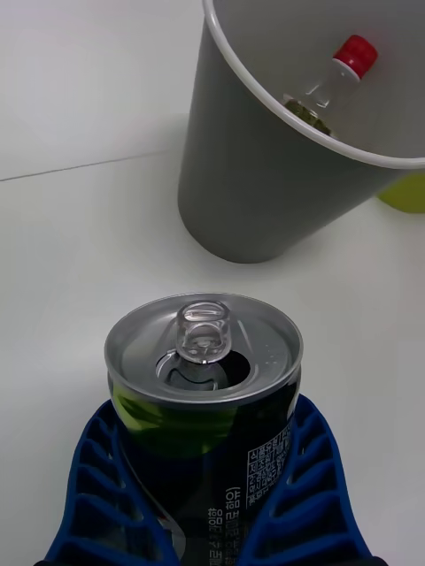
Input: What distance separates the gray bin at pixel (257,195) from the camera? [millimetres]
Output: The gray bin at pixel (257,195) sits about 263 millimetres away.
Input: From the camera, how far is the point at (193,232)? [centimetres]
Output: I'd estimate 38.4 centimetres.
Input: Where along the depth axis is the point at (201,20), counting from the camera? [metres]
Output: Looks like 0.495 metres.
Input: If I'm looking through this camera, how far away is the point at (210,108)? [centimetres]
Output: Around 22.9 centimetres.
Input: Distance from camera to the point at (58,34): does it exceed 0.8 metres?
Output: No
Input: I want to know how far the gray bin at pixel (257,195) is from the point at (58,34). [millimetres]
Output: Looks like 365 millimetres.
